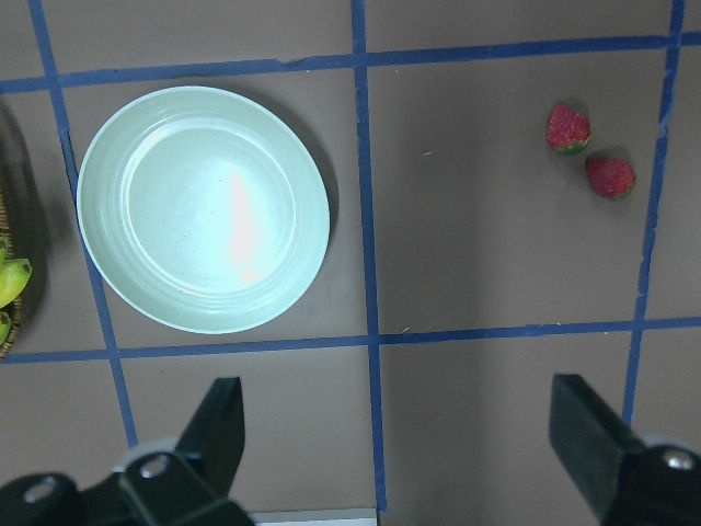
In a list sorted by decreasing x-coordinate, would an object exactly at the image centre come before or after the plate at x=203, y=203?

Before

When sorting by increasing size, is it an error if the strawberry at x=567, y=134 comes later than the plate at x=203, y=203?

Yes

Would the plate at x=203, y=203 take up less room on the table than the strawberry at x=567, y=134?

No

